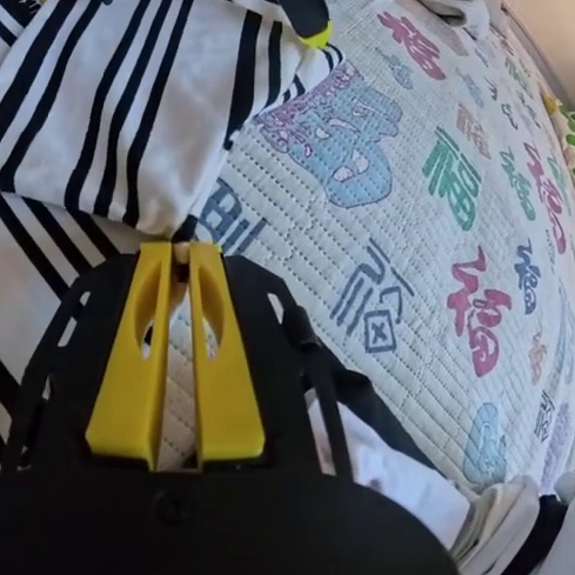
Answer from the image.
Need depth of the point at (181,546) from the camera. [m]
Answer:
around 0.041 m
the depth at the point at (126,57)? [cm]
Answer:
around 16.1 cm
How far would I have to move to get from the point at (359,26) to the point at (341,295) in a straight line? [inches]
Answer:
around 12.5 in
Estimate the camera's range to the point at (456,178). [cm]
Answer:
around 31.9 cm
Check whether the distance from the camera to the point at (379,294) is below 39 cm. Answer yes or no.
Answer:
yes
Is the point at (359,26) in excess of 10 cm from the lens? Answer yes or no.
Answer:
yes
